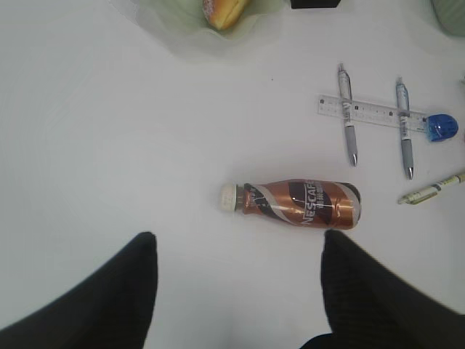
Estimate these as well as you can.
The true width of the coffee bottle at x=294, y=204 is 5.1 cm.
